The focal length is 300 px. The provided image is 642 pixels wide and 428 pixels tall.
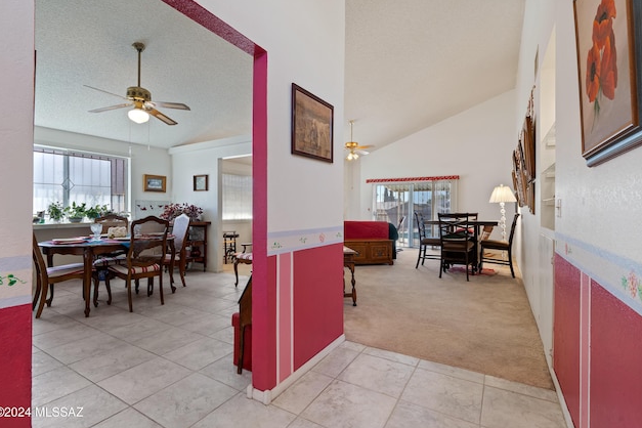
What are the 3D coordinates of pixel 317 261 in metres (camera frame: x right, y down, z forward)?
(-0.02, 0.35, 2.15)

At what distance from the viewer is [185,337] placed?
2547 mm

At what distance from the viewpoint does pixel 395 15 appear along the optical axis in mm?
3558

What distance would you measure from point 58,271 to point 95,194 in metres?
2.35

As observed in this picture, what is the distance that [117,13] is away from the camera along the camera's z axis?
2.58 meters

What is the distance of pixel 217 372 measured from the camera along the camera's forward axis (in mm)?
2000

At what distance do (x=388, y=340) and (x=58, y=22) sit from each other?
12.9ft

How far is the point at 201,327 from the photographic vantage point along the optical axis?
9.11ft

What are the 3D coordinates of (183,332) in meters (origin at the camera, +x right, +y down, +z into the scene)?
(-1.23, 1.06, 2.66)

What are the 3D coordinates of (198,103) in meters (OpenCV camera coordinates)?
(-1.85, -1.66, 4.47)

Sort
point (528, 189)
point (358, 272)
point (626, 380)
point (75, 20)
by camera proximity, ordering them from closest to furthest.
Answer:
point (626, 380) → point (75, 20) → point (528, 189) → point (358, 272)

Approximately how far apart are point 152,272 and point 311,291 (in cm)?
234

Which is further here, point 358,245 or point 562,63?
point 358,245

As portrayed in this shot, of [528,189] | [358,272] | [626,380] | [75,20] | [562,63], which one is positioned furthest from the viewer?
[358,272]

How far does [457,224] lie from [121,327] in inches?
173

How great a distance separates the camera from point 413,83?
17.5ft

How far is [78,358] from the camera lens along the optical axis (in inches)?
85.1

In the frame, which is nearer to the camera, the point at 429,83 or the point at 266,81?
the point at 266,81

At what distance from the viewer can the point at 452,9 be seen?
3623mm

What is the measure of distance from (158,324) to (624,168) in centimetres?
336

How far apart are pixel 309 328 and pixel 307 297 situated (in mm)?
220

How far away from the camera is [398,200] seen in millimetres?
8659

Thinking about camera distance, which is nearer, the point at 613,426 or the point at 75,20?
the point at 613,426
